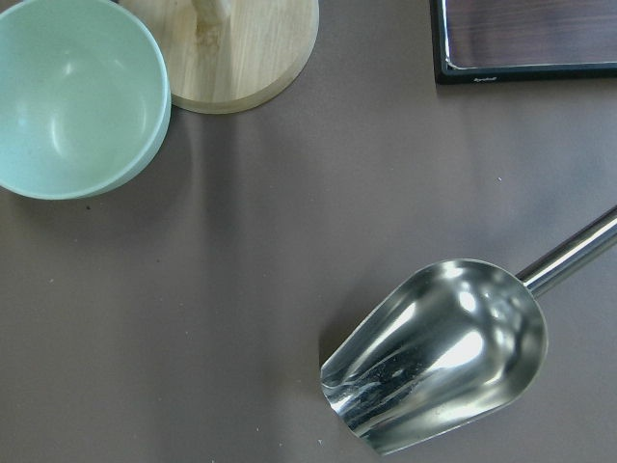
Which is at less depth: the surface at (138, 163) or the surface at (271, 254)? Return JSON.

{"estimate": "surface at (138, 163)"}

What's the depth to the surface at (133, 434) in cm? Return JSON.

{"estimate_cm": 31.2}

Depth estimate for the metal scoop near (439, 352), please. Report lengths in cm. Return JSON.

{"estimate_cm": 29.9}

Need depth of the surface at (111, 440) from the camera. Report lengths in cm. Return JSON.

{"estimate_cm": 31.2}

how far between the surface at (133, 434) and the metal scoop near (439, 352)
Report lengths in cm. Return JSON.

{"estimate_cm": 22.0}

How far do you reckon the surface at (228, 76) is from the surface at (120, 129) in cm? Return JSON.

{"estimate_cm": 8.8}

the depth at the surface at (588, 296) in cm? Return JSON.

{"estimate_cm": 31.5}

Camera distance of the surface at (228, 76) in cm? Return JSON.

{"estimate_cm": 32.5}

